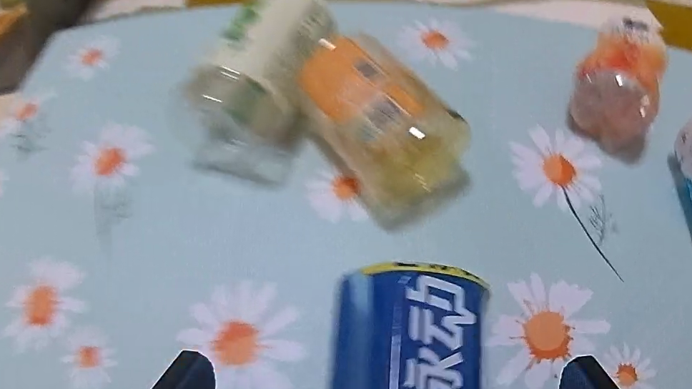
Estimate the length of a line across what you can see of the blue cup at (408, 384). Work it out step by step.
Real size ~ 5.4 cm
Endpoints: (329, 384), (482, 384)
Size in the image = 482 - 329 = 153 px
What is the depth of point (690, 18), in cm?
48.4
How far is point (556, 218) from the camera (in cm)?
24.0
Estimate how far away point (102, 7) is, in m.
0.627
